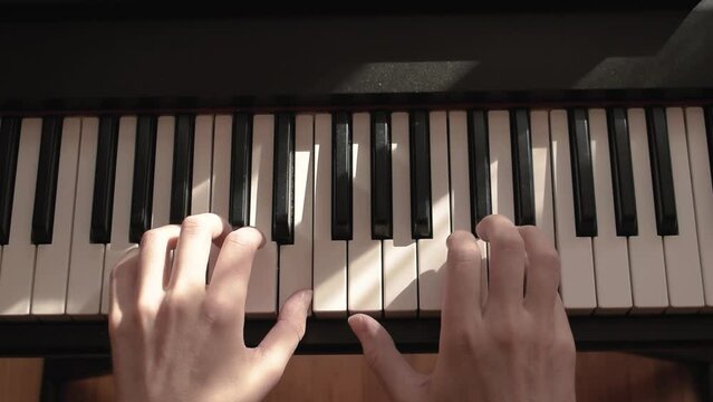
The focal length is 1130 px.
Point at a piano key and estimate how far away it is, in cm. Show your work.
Position in the image: (566, 226)
Endpoints: (555, 109), (581, 313)
Size in pixels = sqrt((581 - 555)^2 + (313 - 109)^2) = 206 px
Real size ≈ 14.4 cm
Depth = focal length * real size / size in pixels = 1130 * 14.4 / 206 = 79.0 cm
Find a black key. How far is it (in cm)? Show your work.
Position in the image: (283, 180)
Endpoints: (282, 243), (285, 113)
Size in pixels = sqrt((285 - 282)^2 + (243 - 113)^2) = 130 px
Real size ≈ 9.3 cm
Depth = focal length * real size / size in pixels = 1130 * 9.3 / 130 = 80.8 cm
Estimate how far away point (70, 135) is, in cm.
83.8
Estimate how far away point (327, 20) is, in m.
0.818
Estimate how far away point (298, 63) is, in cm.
81.1
